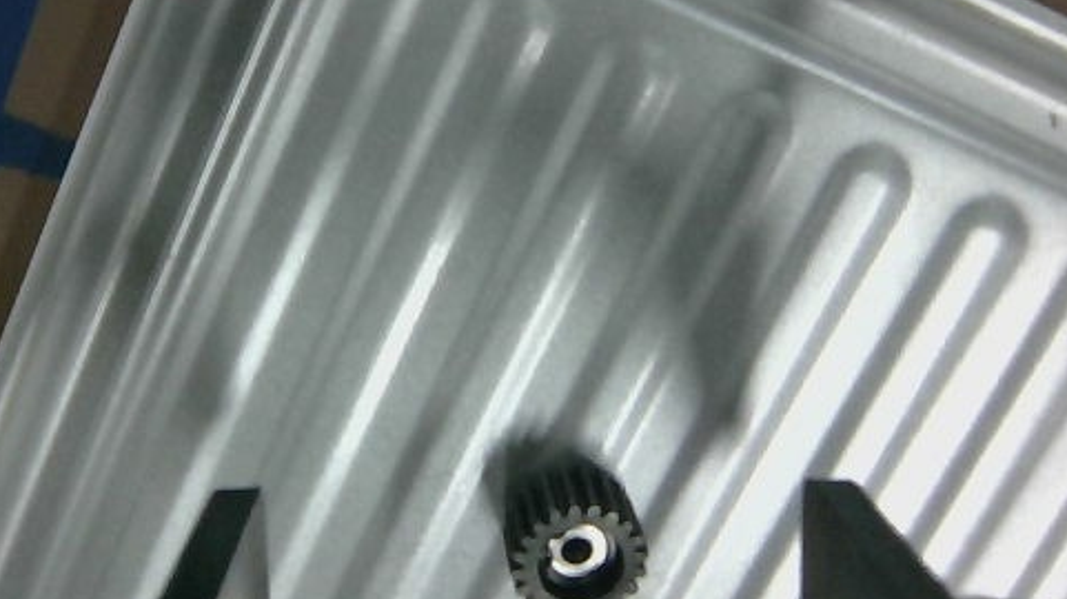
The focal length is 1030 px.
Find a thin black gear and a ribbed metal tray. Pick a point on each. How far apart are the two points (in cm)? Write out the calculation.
Thin black gear: pixel (573, 502), depth ≈ 15.7 cm
Ribbed metal tray: pixel (515, 120), depth ≈ 15.7 cm
Offset across the image ≈ 5.9 cm
Depth offset = 15.7 - 15.7 = 0.0 cm
Straight-line distance = √(offset across the image² + depth offset²) = √(5.9² + 0.0²) = 5.9 cm
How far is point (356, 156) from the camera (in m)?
0.159
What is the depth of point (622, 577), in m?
0.158
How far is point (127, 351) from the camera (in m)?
0.165
